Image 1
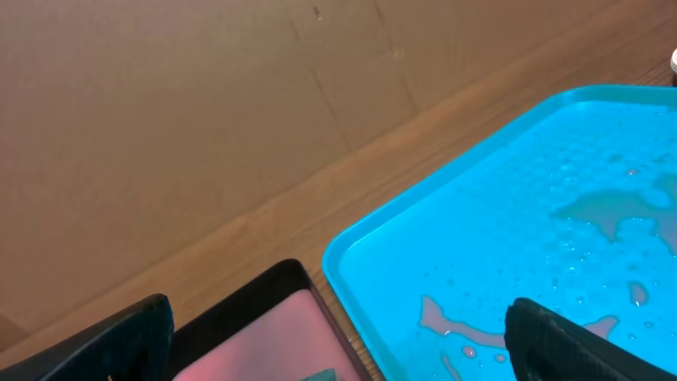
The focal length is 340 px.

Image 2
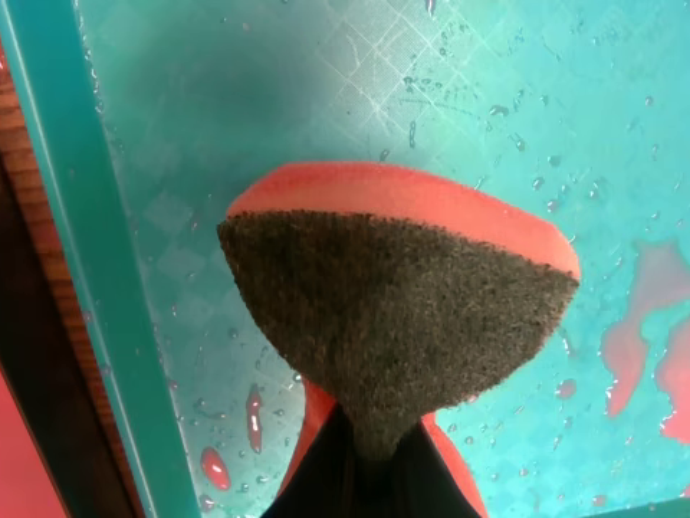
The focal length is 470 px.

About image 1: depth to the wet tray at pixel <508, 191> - 36.2 cm.
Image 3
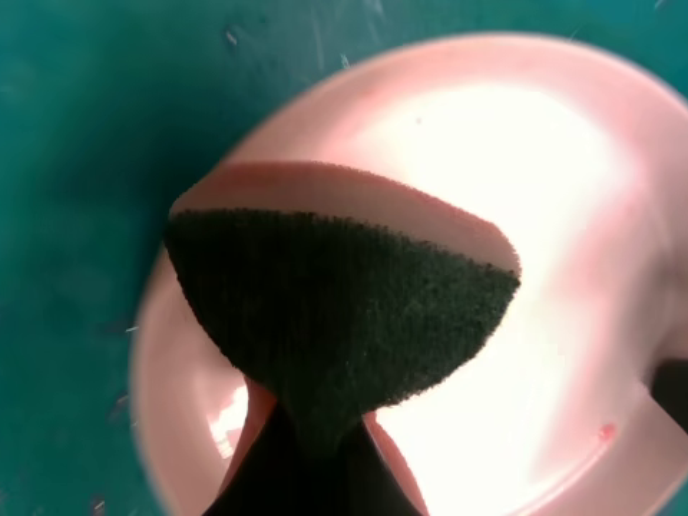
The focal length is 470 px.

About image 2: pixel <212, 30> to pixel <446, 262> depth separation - 7.1 cm.
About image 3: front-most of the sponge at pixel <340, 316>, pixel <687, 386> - The sponge at pixel <340, 316>.
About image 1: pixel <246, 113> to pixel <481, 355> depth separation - 33.1 cm.
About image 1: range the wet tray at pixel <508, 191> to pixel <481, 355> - 18.6 cm.
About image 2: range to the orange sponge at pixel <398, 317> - 7.1 cm.
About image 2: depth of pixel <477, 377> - 7.6 cm.
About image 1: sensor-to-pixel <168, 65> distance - 51.4 cm.
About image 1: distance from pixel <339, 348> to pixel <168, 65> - 47.0 cm.
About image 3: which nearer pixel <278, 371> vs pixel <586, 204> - Pixel <278, 371>.
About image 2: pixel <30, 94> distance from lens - 12.7 cm.
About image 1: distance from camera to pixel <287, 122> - 59.1 cm.
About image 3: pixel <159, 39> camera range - 11.5 cm.
